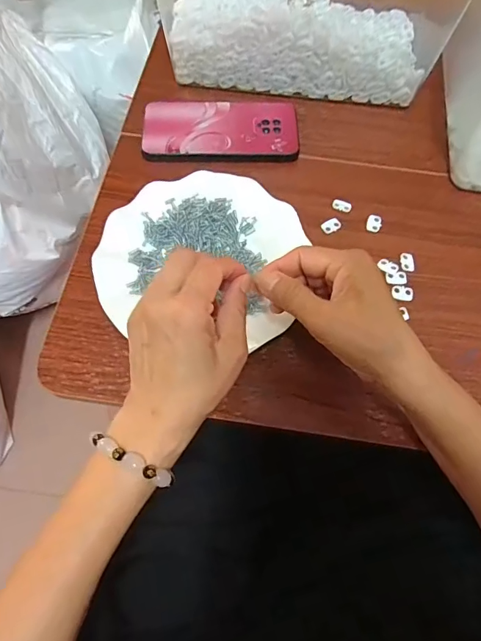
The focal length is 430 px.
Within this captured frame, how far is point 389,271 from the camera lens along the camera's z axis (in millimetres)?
396

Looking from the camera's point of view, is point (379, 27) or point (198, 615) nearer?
point (198, 615)

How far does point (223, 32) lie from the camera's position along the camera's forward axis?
43.2 cm

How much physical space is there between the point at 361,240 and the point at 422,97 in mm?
223

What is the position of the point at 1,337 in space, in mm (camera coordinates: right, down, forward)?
(-451, 33, 803)

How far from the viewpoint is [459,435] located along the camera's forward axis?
27.2 centimetres

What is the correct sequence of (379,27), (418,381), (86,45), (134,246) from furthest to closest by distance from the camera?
(86,45) → (379,27) → (134,246) → (418,381)

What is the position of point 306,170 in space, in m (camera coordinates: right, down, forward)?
(0.069, -0.159, 0.449)

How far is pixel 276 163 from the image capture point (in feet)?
1.474

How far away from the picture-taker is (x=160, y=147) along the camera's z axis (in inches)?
17.22

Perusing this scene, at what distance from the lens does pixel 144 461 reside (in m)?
0.259

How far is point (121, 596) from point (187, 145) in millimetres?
430

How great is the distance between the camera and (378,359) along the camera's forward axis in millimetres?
268

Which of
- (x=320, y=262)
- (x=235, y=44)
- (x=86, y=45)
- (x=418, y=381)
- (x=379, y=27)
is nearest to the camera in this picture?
(x=418, y=381)

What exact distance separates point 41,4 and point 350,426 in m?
0.919

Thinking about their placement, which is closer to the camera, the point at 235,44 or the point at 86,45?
the point at 235,44

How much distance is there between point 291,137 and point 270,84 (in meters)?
0.081

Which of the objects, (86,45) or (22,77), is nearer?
(22,77)

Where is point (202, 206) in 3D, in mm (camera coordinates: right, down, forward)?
(-36, -109, 406)

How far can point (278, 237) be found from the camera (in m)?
0.397

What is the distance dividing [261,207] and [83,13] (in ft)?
2.189

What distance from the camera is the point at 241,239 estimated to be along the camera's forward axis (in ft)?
1.320

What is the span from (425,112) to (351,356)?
0.362m
